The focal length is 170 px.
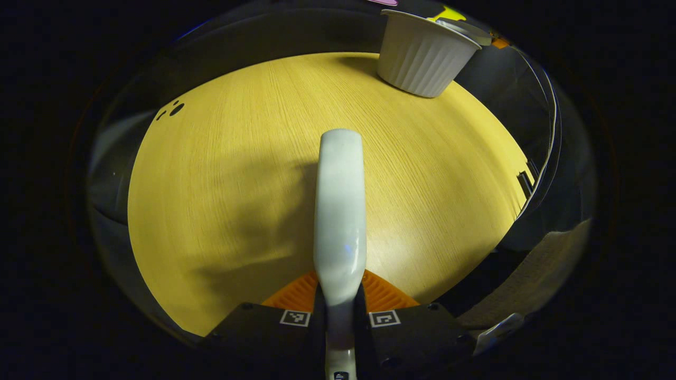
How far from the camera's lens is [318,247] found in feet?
0.323

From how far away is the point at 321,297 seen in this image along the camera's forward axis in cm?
9.0

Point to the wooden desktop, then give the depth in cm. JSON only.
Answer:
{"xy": [238, 158], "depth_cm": 19.9}

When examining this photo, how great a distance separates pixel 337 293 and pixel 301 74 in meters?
0.427

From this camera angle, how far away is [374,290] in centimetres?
9.7

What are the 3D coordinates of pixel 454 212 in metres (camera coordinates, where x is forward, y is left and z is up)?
(0.204, -0.170, -0.033)

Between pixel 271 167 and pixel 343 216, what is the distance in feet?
0.468

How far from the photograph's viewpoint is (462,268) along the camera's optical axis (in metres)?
0.176

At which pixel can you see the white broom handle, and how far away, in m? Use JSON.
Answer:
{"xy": [340, 211], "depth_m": 0.103}

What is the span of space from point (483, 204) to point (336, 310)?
0.292 meters

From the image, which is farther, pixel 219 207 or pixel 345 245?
pixel 219 207

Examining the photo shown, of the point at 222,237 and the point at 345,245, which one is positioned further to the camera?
the point at 222,237

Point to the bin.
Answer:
[422, 58]

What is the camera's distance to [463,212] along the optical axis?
205 mm

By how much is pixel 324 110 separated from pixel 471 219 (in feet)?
1.012

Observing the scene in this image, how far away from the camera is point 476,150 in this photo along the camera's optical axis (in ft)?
0.839

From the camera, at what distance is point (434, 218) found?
198 millimetres

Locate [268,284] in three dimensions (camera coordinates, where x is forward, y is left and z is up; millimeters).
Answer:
(151, 79, -116)

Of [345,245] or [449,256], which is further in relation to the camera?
[449,256]

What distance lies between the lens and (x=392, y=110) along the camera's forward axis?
0.260 metres
